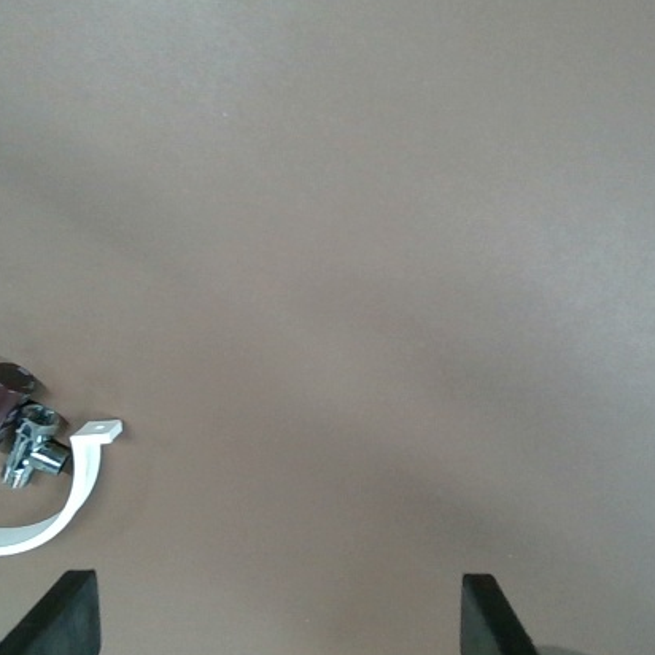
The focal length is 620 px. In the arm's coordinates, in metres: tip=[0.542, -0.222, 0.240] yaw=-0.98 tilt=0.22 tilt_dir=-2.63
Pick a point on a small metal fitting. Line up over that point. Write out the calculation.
Small metal fitting: at (32, 447)
Spot straight below the gripper: (307, 356)
Offset right in the picture ≈ -0.184 m
Offset up in the picture ≈ -0.055 m
Picture right, in the arm's axes = (cos(yaw), sin(yaw)) = (cos(-0.98), sin(-0.98)) = (0.557, -0.830)
Picture up, in the arm's axes = (-sin(yaw), cos(yaw)) = (0.830, 0.557)
Move = offset right × picture right + offset up × picture up = -0.184 × (0.557, -0.830) + (-0.055) × (0.830, 0.557) = (-0.148, 0.122) m
Goal = tip + move = (0.542, -0.222) + (-0.148, 0.122) = (0.394, -0.100) m
Distance to move = √((-0.148)² + 0.122²) = 0.192 m
Lined up to begin with (within 0.02 m)? 0.192 ≥ 0.02, so no
